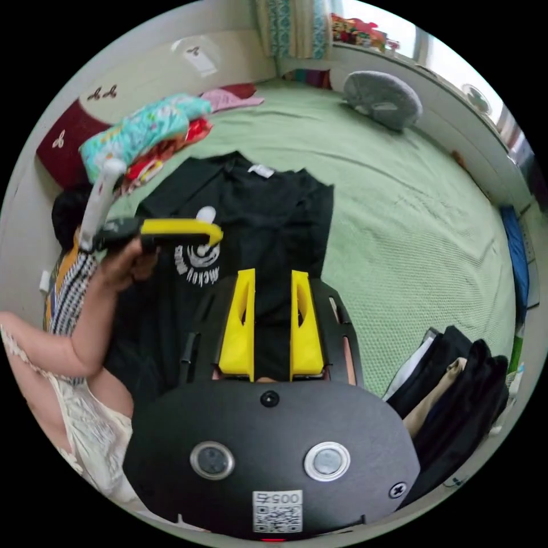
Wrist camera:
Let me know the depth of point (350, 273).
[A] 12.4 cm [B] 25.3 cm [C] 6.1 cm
[B] 25.3 cm

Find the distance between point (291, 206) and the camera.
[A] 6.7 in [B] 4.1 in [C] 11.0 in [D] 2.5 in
[C] 11.0 in

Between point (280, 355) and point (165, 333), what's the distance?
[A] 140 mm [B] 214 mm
[B] 214 mm

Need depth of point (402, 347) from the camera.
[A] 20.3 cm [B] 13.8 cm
[A] 20.3 cm

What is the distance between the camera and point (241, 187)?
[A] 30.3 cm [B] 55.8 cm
[A] 30.3 cm

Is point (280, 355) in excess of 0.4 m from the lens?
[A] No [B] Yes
[A] No

